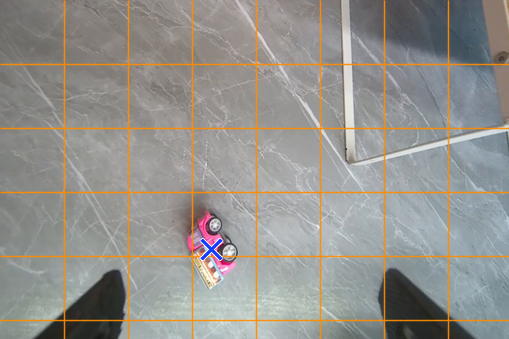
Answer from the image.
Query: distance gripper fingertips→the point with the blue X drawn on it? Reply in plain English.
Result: That's about 5.1 inches.
